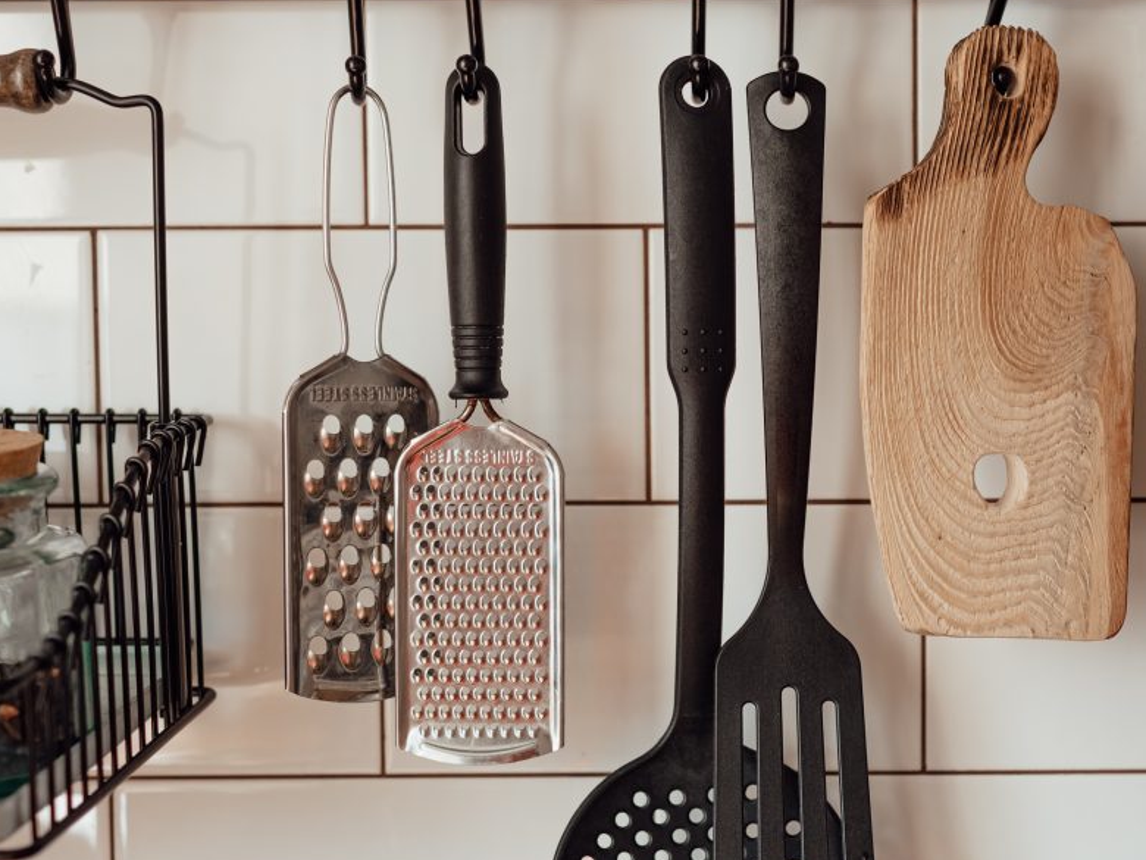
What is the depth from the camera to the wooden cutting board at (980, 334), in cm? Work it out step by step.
Edge pixels: (996, 25), (996, 638)
Real size across the line of sight ≈ 30.1 cm
Size in pixels = 638 - 25 = 613 px
Focal length ≈ 1460 px
Distance = focal length × real size / size in pixels = 1460 × 30.1 / 613 = 71.7 cm
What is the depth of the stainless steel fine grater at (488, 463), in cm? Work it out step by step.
Edge pixels: (479, 63), (479, 767)
Real size across the line of sight ≈ 33.6 cm
Size in pixels = 767 - 63 = 704 px
Distance = focal length × real size / size in pixels = 1460 × 33.6 / 704 = 69.7 cm
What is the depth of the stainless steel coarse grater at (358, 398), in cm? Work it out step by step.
Edge pixels: (362, 84), (358, 701)
Real size across the line of sight ≈ 30.3 cm
Size in pixels = √((362 - 358)² + (701 - 84)²) = 617 px
Distance = focal length × real size / size in pixels = 1460 × 30.3 / 617 = 71.7 cm
